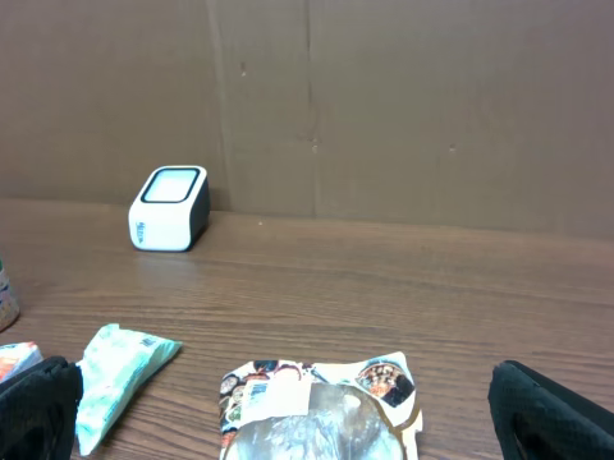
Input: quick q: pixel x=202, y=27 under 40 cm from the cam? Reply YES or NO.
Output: NO
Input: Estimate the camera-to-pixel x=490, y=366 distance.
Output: 35.4 cm
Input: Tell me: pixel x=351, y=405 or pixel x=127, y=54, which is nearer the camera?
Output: Pixel x=351, y=405
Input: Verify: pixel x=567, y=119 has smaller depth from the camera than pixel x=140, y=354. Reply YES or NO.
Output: NO
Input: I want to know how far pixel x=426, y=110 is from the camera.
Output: 55.0 cm
